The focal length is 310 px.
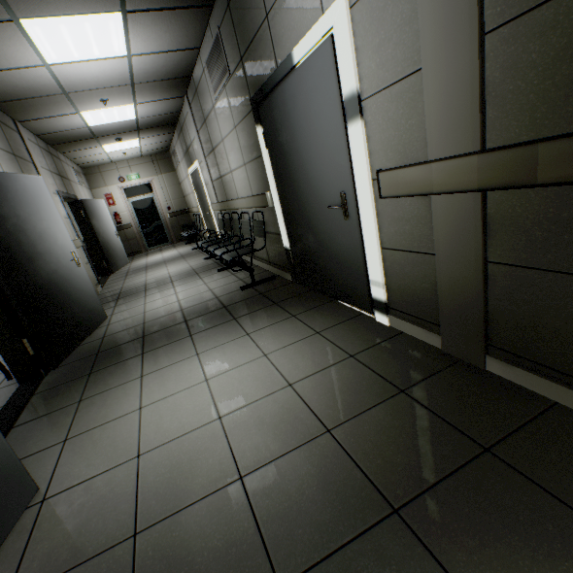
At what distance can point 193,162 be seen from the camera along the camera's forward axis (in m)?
7.93

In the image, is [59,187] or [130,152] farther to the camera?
[130,152]

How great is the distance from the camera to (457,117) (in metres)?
1.50

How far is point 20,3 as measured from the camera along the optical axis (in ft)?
9.18

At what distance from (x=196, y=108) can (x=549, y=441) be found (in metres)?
6.67

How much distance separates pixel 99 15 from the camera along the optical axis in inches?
128

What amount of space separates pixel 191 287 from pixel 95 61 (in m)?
3.30

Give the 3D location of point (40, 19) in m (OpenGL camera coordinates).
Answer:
(-2.44, 2.63, -3.07)

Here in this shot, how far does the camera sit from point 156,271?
7405mm

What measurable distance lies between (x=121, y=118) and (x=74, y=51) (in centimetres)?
309

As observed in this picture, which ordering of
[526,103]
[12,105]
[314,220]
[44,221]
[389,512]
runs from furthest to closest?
[12,105]
[44,221]
[314,220]
[526,103]
[389,512]

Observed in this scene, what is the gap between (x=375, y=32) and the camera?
5.89 ft

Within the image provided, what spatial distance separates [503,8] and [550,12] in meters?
0.18

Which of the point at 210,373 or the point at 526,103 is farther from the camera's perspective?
the point at 210,373

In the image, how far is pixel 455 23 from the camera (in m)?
1.38

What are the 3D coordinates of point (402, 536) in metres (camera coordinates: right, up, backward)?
(0.42, -0.90, -1.11)

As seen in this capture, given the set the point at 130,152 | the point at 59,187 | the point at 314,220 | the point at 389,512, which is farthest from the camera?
the point at 130,152

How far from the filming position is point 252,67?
10.8ft

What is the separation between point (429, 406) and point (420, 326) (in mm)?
698

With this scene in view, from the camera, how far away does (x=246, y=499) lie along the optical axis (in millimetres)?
1365

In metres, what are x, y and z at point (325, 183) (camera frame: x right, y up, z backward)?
(0.33, 0.88, -2.69)

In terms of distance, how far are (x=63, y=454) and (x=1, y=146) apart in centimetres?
461

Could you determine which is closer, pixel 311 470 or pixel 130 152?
pixel 311 470
